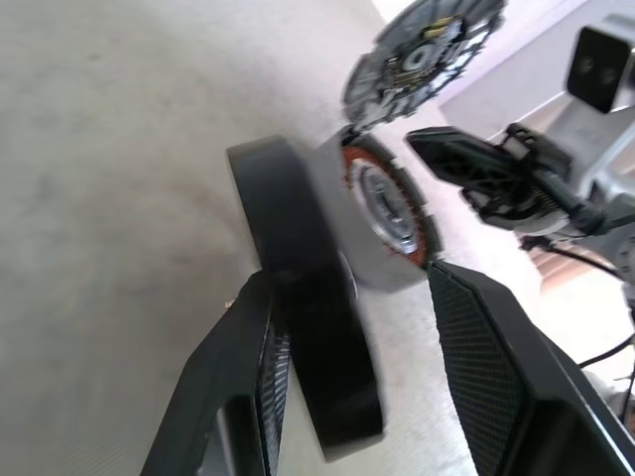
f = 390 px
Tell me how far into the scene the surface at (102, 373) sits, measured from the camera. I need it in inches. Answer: 3.8 inches
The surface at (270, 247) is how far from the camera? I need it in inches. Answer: 3.2 inches
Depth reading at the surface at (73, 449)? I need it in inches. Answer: 3.3 inches
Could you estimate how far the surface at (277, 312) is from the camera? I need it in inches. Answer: 3.3 inches
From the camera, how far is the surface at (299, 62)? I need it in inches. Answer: 12.0 inches
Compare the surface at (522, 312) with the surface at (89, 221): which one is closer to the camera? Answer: the surface at (522, 312)
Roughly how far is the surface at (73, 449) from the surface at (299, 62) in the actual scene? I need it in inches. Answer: 11.4 inches
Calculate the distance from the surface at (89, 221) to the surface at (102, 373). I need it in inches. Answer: 1.7 inches
